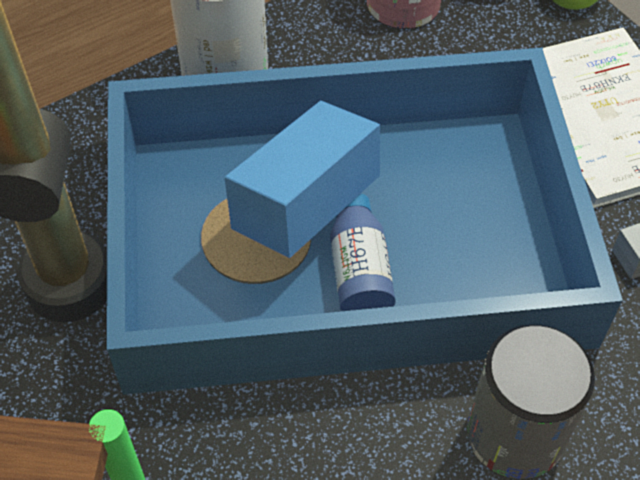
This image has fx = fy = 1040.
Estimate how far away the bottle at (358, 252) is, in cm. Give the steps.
True size: about 4.4 cm
Endpoints: (333, 257), (386, 248)
Size in the image = sqrt((386 - 333)^2 + (257 - 248)^2) = 54 px
Distance = focal length * true size / size in the image = 1040 * 4.4 / 54 = 84.7 cm
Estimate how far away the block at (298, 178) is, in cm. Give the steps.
True size: about 13.8 cm
Endpoints: (240, 233), (364, 119)
Size in the image = sqrt((364 - 240)^2 + (233 - 119)^2) = 168 px
Distance = focal length * true size / size in the image = 1040 * 13.8 / 168 = 85.4 cm
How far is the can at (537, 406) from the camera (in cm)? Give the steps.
True size: about 7.2 cm
Endpoints: (480, 378), (576, 425)
Size in the image = sqrt((576 - 480)^2 + (425 - 378)^2) = 107 px
Distance = focal length * true size / size in the image = 1040 * 7.2 / 107 = 70.0 cm
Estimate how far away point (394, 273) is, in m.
0.869
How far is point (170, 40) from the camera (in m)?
2.275
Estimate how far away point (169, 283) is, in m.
0.863
